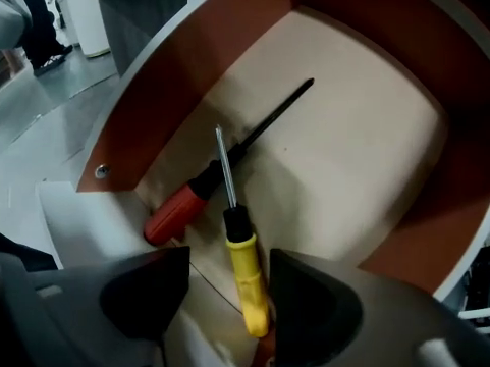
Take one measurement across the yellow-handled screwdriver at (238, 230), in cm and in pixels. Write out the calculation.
True span ~ 1.7 cm
Opposite edges: (226, 233), (251, 229)
Span in the image = sqrt((251 - 226)**2 + (233 - 229)**2) = 25 px
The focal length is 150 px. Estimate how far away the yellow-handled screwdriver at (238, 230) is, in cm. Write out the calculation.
Distance from the camera = focal length * true span / span in the image = 150 * 1.7 / 25 = 10.2 cm
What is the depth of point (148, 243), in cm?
10.5
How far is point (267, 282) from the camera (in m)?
0.106
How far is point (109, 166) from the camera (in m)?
0.094
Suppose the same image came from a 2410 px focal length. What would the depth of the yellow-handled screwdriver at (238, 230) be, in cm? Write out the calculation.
Distance from the camera = focal length * true span / span in the image = 2410 * 1.7 / 25 = 163.9 cm
